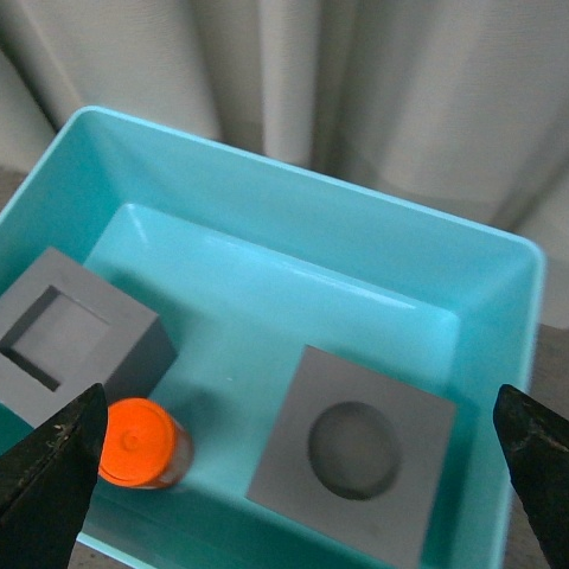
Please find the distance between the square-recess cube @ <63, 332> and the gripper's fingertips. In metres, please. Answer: 0.229m from the fingertips.
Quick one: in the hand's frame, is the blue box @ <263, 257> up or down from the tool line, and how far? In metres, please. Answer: The TCP, moving up or down in the end effector's frame to center on the blue box @ <263, 257>, needs to go 0.102m down.
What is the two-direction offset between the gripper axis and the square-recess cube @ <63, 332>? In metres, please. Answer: It's 0.126m to the left and 0.100m down in the gripper's frame.
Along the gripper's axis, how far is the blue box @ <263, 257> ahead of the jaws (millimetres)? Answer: Something like 274mm.
